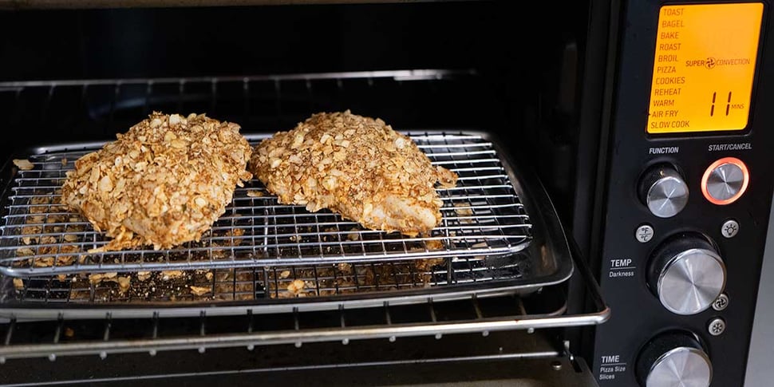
The temp knob located at column 686, row 274 width?
A: 1.9 cm
B: 4.0 cm
B
Is the small round button located at column 724, row 181's width under 6 cm?
A: Yes
B: No
A
What would a ruler say the breaded chicken breast located at column 353, row 172 is, lengthwise?
A: 19.8 cm
B: 5.7 cm
C: 10.7 cm
D: 3.1 cm
C
How far is the breaded chicken breast located at column 353, row 172 from where the picture was taken?
A: 68.2 cm
B: 146.7 cm
C: 315.8 cm
A
